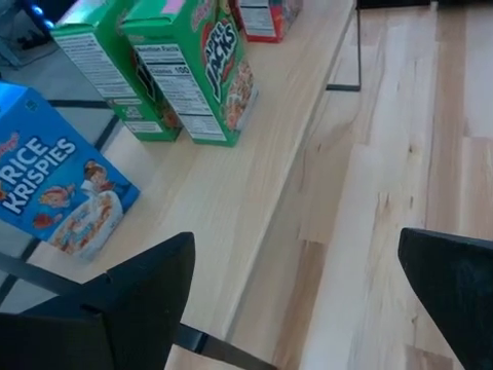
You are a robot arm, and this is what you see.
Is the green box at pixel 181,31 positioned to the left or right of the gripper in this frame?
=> Left.
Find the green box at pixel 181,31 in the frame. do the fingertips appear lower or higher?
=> Lower.
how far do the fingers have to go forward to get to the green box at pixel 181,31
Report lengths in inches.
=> Approximately 5.4 inches.
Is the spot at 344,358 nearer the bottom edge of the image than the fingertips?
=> Yes.
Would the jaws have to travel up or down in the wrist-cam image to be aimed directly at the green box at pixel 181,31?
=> Up.
